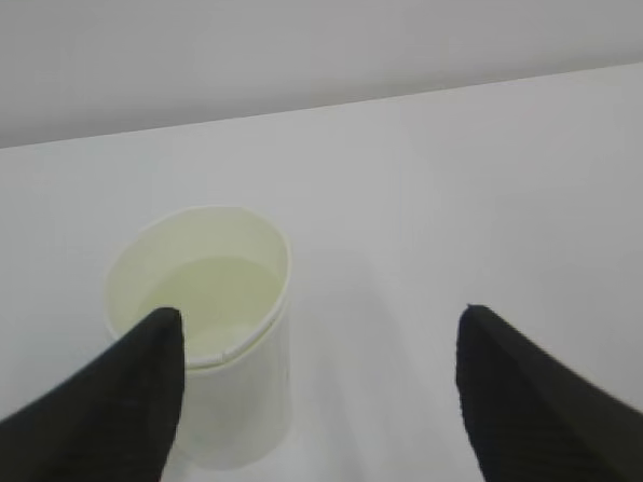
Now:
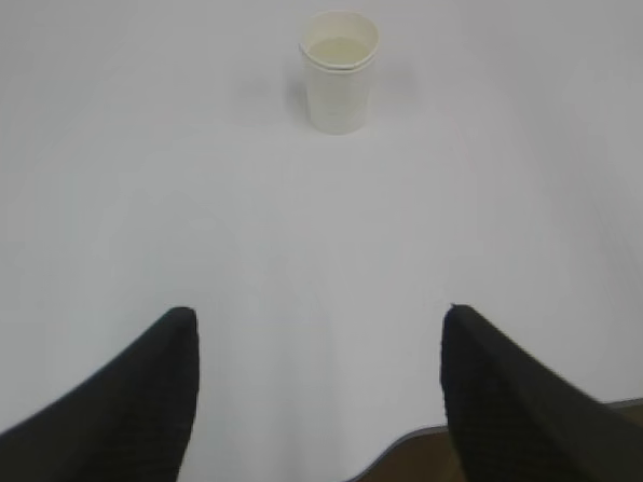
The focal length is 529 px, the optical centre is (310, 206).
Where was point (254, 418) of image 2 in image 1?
out of view
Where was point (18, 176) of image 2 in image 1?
out of view
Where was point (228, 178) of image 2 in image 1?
out of view
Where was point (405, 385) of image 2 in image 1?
out of view
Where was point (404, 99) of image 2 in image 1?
[371, 357]
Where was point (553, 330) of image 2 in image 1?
out of view
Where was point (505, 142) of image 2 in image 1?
hidden
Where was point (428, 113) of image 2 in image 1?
[426, 388]
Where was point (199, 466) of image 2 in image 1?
out of view
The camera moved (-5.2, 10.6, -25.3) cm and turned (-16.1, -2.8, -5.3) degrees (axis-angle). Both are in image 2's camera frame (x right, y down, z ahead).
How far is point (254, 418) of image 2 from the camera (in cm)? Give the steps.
Match in image 1: out of view, so can't triangulate
Depth by eye: about 34.3 cm
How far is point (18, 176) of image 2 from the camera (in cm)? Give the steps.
Match in image 1: out of view, so can't triangulate
Depth by eye: about 46.7 cm
